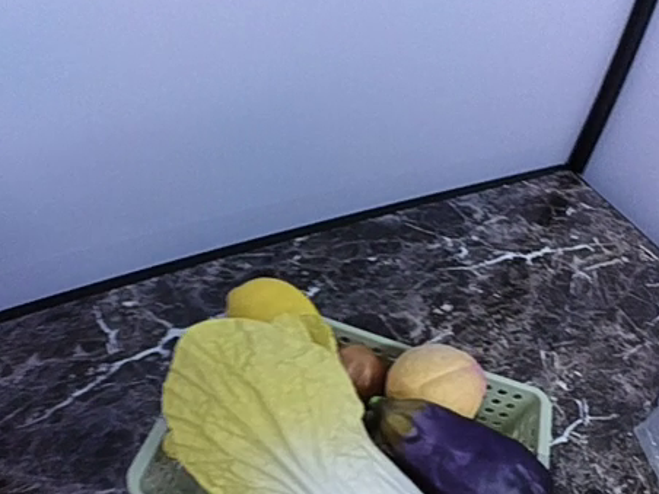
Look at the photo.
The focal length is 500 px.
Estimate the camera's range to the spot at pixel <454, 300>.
Somewhere near 581 mm.

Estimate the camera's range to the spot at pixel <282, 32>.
Somewhere near 473 mm.

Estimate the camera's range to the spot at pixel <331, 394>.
Somewhere near 283 mm.

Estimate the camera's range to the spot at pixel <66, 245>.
Somewhere near 505 mm.

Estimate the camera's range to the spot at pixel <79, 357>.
Somewhere near 461 mm.

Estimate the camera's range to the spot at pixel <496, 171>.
Somewhere near 808 mm.

